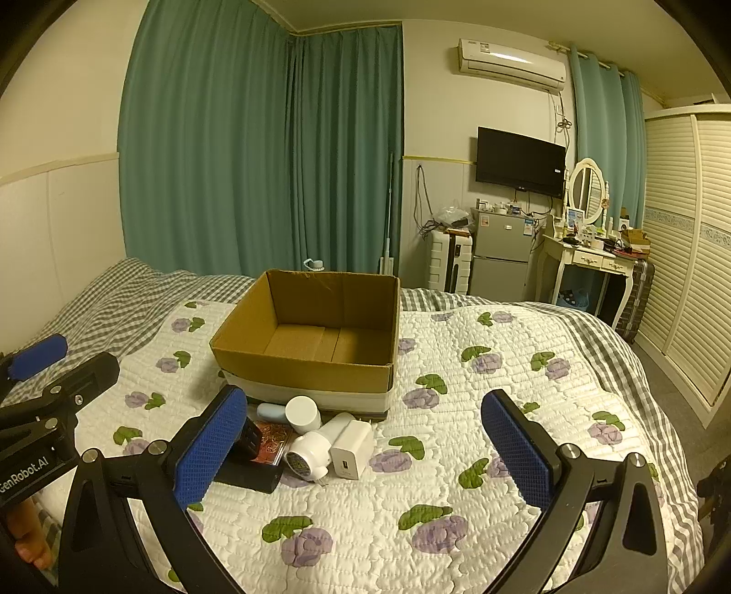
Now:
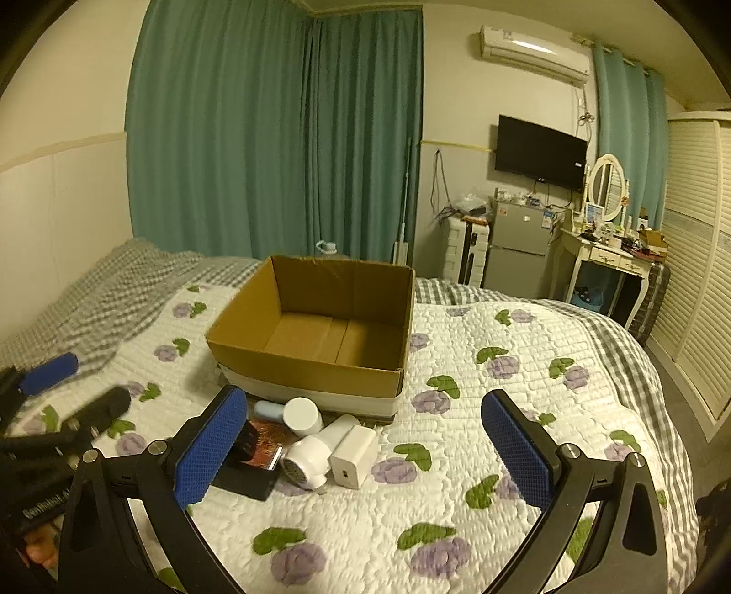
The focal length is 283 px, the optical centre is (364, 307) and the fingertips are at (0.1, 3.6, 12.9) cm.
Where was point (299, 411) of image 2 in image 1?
[299, 408]
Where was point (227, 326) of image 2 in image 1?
[227, 336]
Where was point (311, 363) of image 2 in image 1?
[309, 364]
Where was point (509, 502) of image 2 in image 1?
[499, 480]
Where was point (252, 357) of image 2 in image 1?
[253, 360]
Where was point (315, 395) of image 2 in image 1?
[314, 394]
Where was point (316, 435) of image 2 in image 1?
[316, 431]
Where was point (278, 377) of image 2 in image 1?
[278, 379]
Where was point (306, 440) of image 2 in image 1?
[307, 436]
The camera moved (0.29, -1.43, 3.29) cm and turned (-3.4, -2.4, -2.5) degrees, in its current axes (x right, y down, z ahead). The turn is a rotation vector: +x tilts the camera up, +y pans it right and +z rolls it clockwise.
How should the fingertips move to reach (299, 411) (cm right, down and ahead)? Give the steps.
Same point in image 1: (299, 408)
Lens distortion: small
Without the rotation = (299, 408) rotated by (3.4, 2.4, 2.5) degrees = (309, 386)
Shift in y = 386 - 411 = -25 px
Pixels from centre = 386 - 307 = 79 px
Depth = (focal length * move down - pixels from centre * move ahead) / shift = (283 * (-1.43) - 79 * 3.29) / (-25) = (-404.69 - 259.91) / (-25) = -664.6 / (-25) = 26.6 cm
Right of the camera ≈ -6.6 cm
Down from the camera ≈ 10.5 cm
Offset = (right, down, depth) - fingertips = (-6.6, 10.5, 26.6) - (0.1, 3.6, 12.9) = (-6.7, 6.9, 13.7) cm
Between the fingers? no
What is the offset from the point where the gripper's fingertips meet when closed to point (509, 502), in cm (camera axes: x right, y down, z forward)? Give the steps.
Same point in image 1: (499, 480)
Lens distortion: too large to triangulate
Depth by eye ≈ 19.3 cm
Right of the camera ≈ 13.6 cm
Down from the camera ≈ 18.5 cm
Offset = (right, down, depth) - fingertips = (13.6, 18.5, 19.3) - (0.1, 3.6, 12.9) = (13.5, 14.9, 6.4) cm
Between the fingers? no
